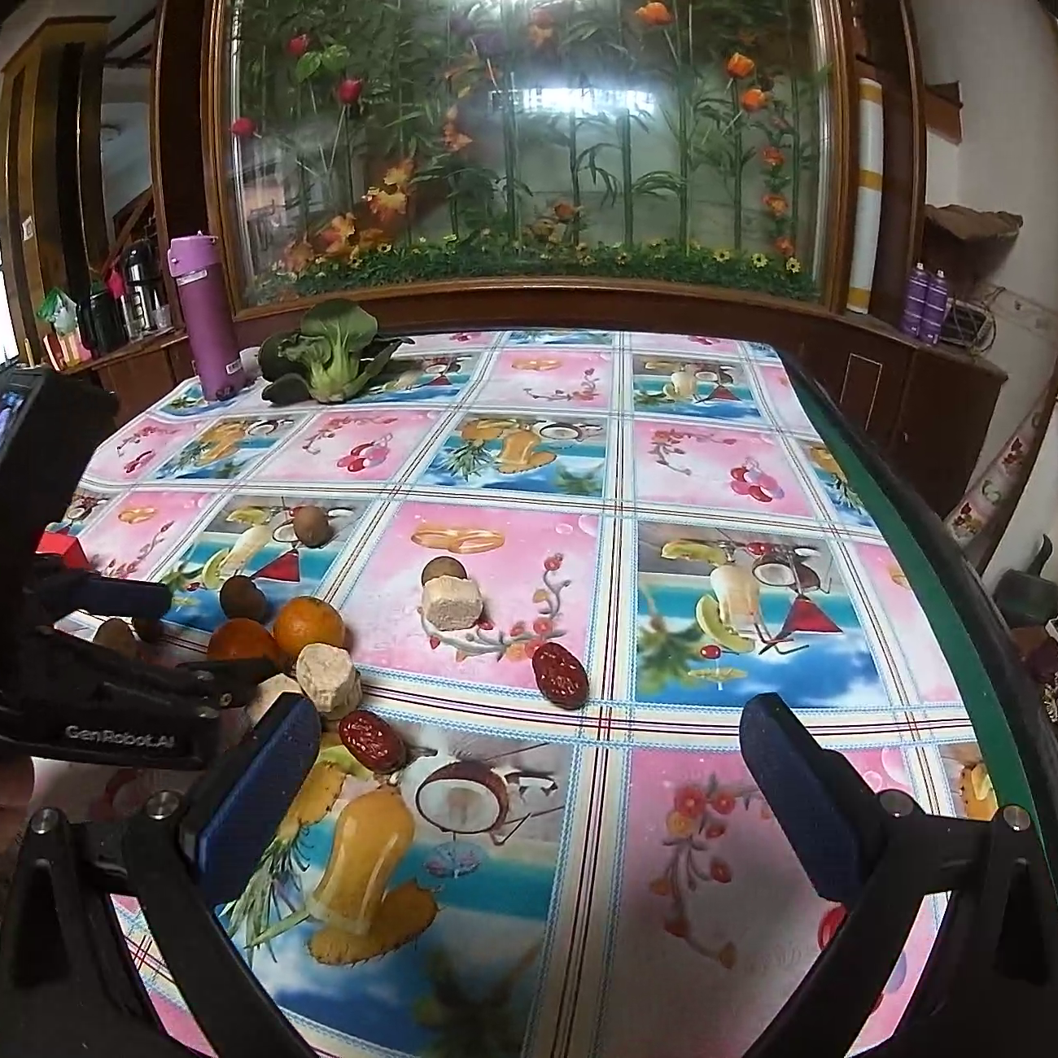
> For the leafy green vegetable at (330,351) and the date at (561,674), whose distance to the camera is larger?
The leafy green vegetable
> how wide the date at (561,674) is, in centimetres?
2.0 centimetres
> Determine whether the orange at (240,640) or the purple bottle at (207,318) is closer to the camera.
The orange
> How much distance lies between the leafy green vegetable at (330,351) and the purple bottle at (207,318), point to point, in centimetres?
21.9 centimetres
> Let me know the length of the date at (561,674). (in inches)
1.2 inches
